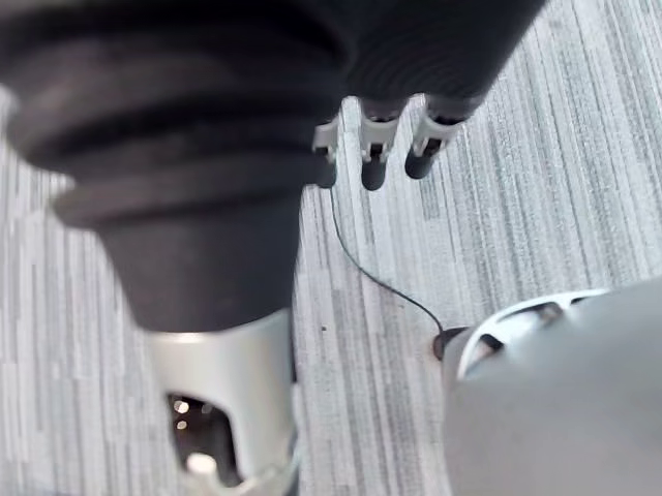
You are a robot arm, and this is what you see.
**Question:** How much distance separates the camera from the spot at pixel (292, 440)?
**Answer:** 7.0 cm.

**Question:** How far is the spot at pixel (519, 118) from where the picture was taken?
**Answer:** 55.9 cm.

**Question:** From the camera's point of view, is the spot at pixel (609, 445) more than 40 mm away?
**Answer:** Yes.

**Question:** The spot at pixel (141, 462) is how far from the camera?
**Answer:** 80.0 cm.

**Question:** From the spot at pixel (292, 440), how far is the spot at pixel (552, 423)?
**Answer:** 12.3 cm.

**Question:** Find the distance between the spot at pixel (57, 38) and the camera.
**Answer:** 3.4 cm.

